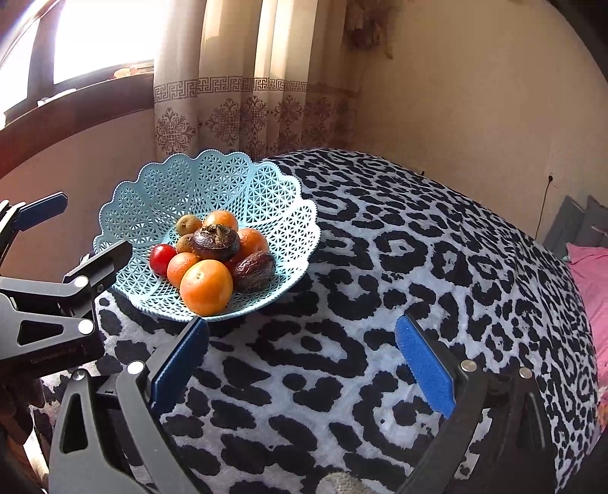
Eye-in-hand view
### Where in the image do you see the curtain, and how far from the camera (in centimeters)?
x=243, y=95, 58.6 cm

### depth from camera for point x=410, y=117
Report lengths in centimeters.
approximately 126.9 cm

